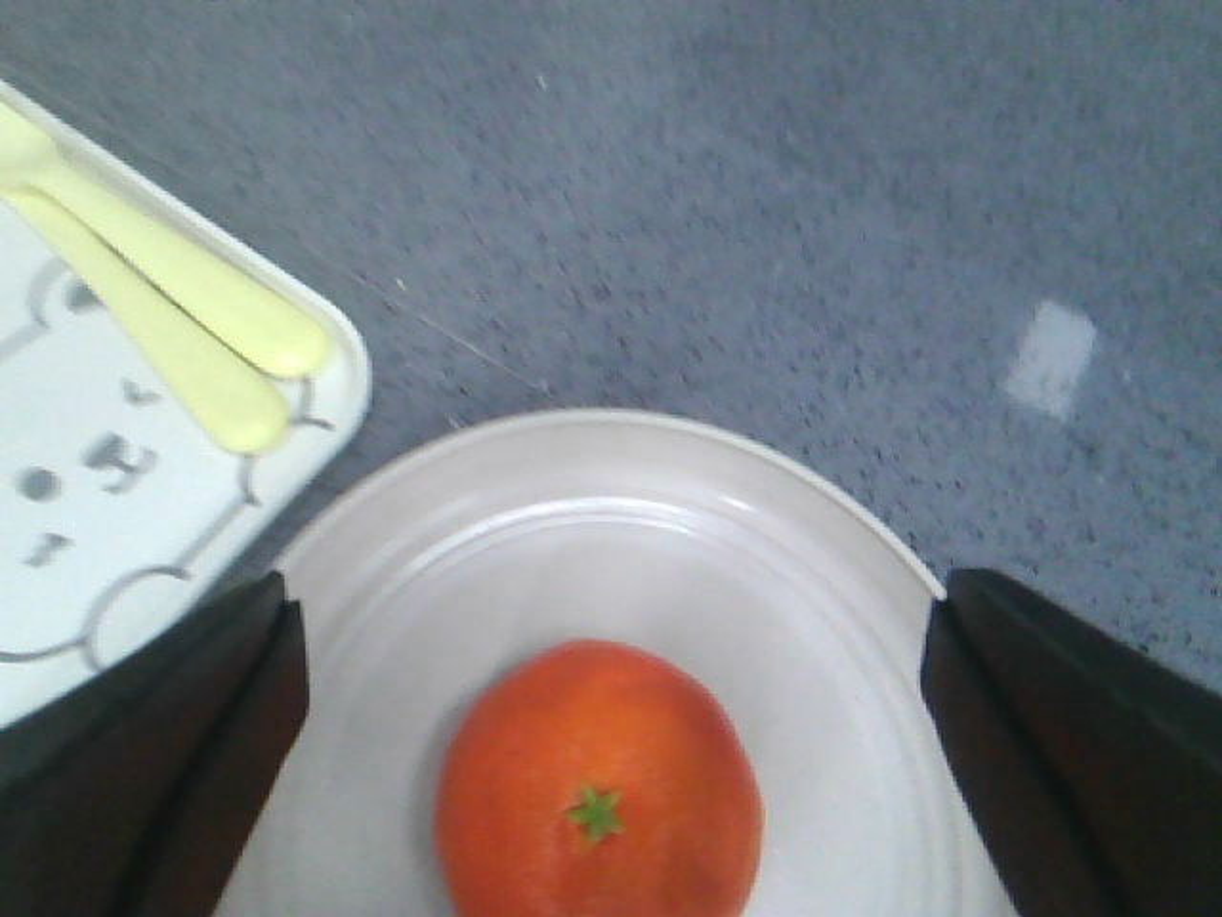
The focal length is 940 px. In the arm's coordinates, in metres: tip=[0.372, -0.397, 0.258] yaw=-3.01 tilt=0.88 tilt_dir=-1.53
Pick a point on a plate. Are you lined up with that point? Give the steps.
Plate: pixel (527, 533)
Going straight down, the gripper lands at: (548, 784)
Error right in the picture: about -0.005 m
Error up in the picture: about 0.067 m
Picture right, in the arm's axes = (cos(yaw), sin(yaw)) = (cos(-3.01), sin(-3.01)) = (-0.991, -0.131)
Picture up, in the arm's axes = (-sin(yaw), cos(yaw)) = (0.131, -0.991)
Move = error right * picture right + error up * picture up = -0.005 * (-0.991, -0.131) + 0.067 * (0.131, -0.991) = (0.014, -0.066) m
Target = tip + move = (0.372, -0.397) + (0.014, -0.066) = (0.386, -0.463) m
Distance to move = sqrt(0.014^2 + (-0.066)^2) = 0.067 m
Lined up (within 0.02 m)? 0.067 >= 0.02, so no
